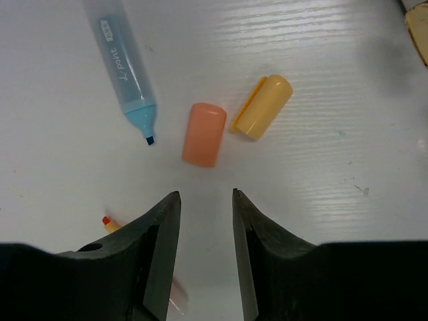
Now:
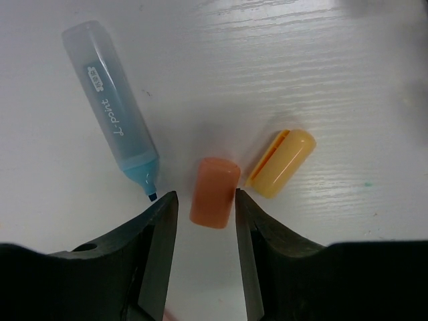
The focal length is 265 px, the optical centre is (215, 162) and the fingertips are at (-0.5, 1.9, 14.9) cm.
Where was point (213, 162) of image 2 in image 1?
[203, 107]
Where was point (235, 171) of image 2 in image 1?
[221, 115]
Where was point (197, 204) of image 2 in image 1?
[189, 146]
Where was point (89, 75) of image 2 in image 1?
[101, 27]
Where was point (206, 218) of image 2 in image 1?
[196, 157]
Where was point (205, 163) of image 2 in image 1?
[196, 108]
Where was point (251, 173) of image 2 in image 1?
[236, 116]
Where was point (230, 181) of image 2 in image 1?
[218, 125]
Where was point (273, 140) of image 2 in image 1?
[255, 86]
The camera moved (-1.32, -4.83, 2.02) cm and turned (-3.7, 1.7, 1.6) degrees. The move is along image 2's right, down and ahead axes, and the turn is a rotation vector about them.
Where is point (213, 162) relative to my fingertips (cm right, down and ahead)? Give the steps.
Same point in image 1: (203, 107)
Lens distortion: small
Without the rotation = (203, 107) rotated by (3.7, -1.7, -1.6) degrees = (193, 89)
Shift in y = 89 - 162 = -73 px
Pixels from centre = 89 - 162 = -73 px
Depth = (focal length × move down - pixels from centre × move ahead) / shift = (265 × (-4.83) - (-73) × 2.02) / (-73) = (-1279.95 - (-147.46)) / (-73) = -1132.49 / (-73) = 15.5 cm
Right of the camera = (x - centre x) × depth / focal length = (213 - 215) × 15.5 / 265 = -0.1 cm
Down from the camera = (y - centre y) × depth / focal length = (162 - 162) × 15.5 / 265 = 0.0 cm
Offset = (right, down, depth) - fingertips = (-0.1, 0.0, 15.5) - (-0.5, 1.9, 14.9) = (0.4, -1.9, 0.6) cm
Between the fingers? no
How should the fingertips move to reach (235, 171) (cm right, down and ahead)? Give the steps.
Same point in image 1: (221, 115)
Lens distortion: small
Without the rotation = (221, 115) rotated by (3.7, -1.7, -1.6) degrees = (212, 97)
Shift in y = 97 - 171 = -74 px
Pixels from centre = 97 - 162 = -65 px
Depth = (focal length × move down - pixels from centre × move ahead) / shift = (265 × (-4.83) - (-65) × 2.02) / (-74) = (-1279.95 - (-131.3)) / (-74) = -1148.65 / (-74) = 15.5 cm
Right of the camera = (x - centre x) × depth / focal length = (235 - 215) × 15.5 / 265 = 1.2 cm
Down from the camera = (y - centre y) × depth / focal length = (171 - 162) × 15.5 / 265 = 0.5 cm
Offset = (right, down, depth) - fingertips = (1.2, 0.5, 15.5) - (-0.5, 1.9, 14.9) = (1.7, -1.4, 0.6) cm
Between the fingers? maybe
